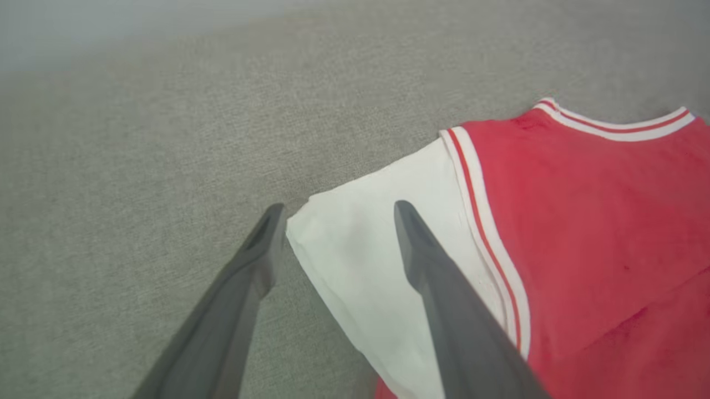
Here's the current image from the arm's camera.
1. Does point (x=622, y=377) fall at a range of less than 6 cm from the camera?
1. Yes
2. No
2
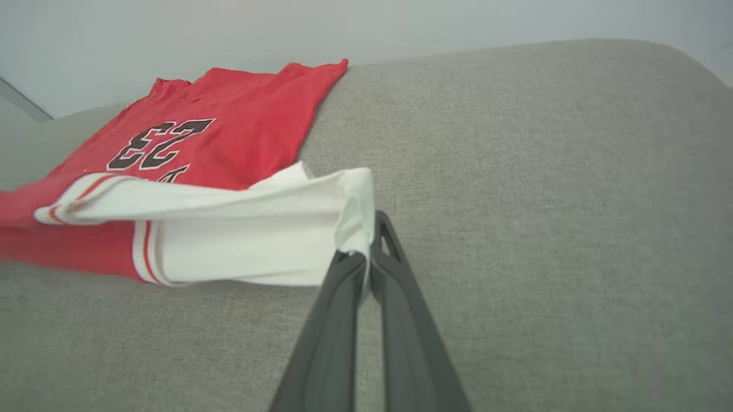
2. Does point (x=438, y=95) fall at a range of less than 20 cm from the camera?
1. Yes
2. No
2
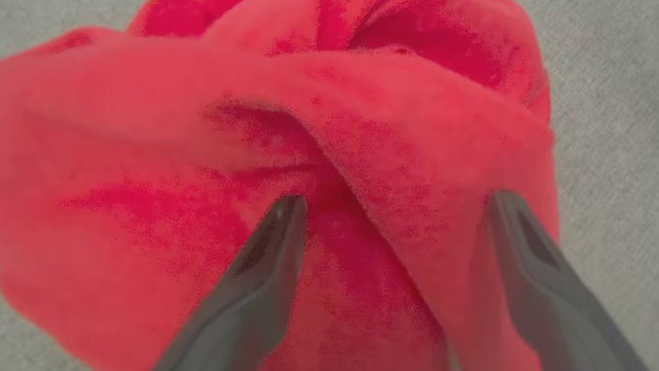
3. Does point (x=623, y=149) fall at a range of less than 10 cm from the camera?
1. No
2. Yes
1
